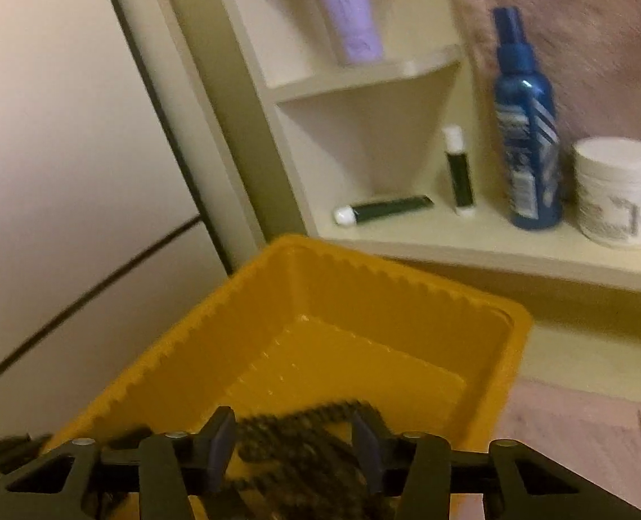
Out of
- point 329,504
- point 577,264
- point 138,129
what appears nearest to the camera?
point 329,504

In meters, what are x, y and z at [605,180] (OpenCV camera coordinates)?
(0.174, -0.054, 0.212)

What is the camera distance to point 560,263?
0.778 ft

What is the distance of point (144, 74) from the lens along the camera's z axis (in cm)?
43.2

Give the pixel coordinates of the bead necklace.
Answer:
(300, 450)

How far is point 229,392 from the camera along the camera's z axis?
12.03 inches

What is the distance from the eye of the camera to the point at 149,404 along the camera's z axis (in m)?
0.254

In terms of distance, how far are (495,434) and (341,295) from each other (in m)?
0.161

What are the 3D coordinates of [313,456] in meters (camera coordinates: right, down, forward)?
(-0.003, 0.120, 0.238)

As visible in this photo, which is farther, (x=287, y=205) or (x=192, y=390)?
(x=287, y=205)

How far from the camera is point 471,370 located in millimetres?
290

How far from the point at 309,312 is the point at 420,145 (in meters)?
0.177

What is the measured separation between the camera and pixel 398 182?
39.0 centimetres

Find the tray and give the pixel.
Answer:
[294,276]

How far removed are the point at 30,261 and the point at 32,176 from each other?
0.088m

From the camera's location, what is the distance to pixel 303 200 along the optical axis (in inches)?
13.55

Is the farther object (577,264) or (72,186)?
(72,186)

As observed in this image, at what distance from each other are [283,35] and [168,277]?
0.314 metres

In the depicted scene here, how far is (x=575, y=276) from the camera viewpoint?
232 mm
